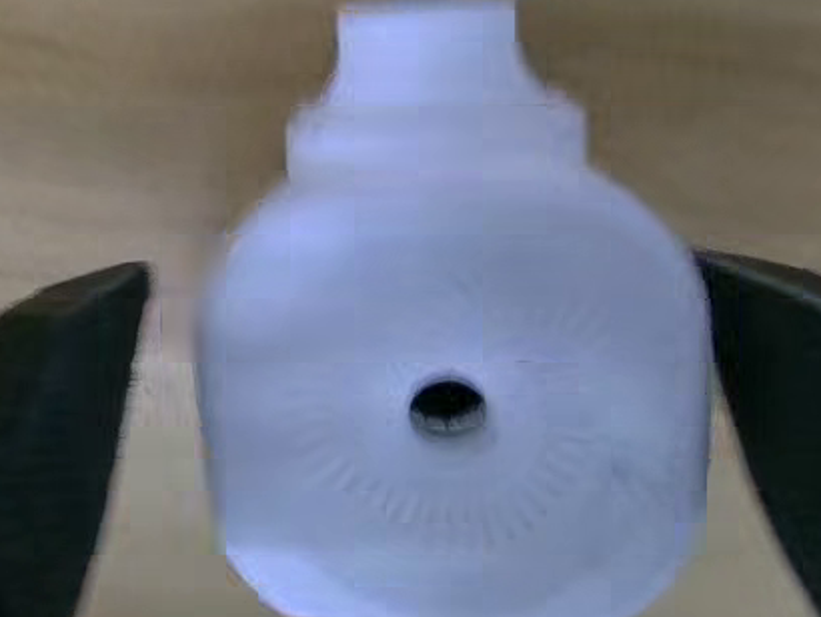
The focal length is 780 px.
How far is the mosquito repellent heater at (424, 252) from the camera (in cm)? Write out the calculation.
Actual size ≈ 4.9 cm
Edges: (227, 252), (687, 252)
Size in the image = 687 - 227 = 460 px
Distance = focal length · actual size / size in the image = 780 · 4.9 / 460 = 8.3 cm
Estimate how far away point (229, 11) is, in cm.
11.8
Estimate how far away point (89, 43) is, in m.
0.122
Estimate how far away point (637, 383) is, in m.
0.080
